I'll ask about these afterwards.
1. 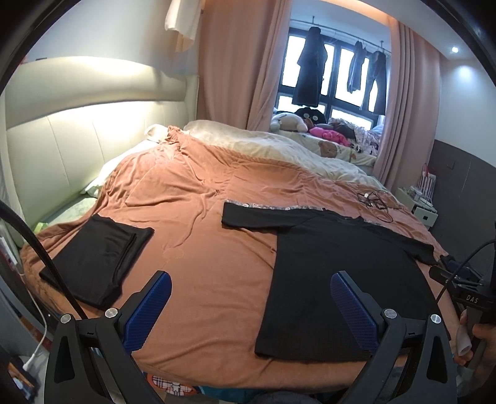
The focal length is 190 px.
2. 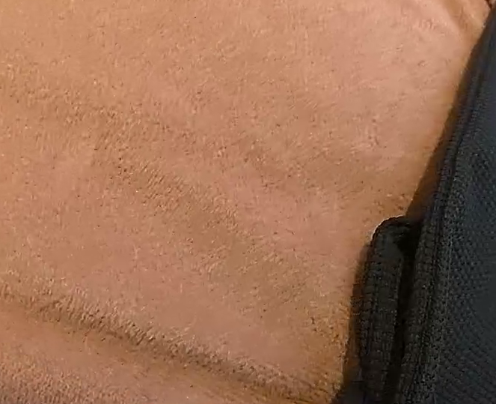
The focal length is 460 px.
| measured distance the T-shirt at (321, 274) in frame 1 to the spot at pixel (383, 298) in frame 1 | 196 millimeters |
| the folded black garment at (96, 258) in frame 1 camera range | 333 millimeters |
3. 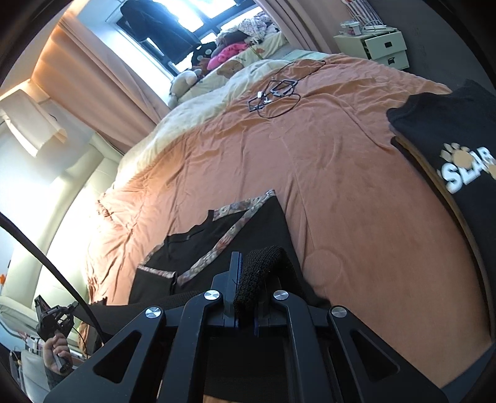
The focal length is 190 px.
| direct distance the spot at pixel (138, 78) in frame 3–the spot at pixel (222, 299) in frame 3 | 1623 millimeters |
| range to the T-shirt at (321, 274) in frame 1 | 447 millimeters |
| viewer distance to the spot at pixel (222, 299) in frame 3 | 85 millimeters |
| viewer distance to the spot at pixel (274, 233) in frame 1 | 582 millimeters |
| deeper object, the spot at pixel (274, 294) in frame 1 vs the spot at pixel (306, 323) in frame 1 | the spot at pixel (274, 294) in frame 1 |
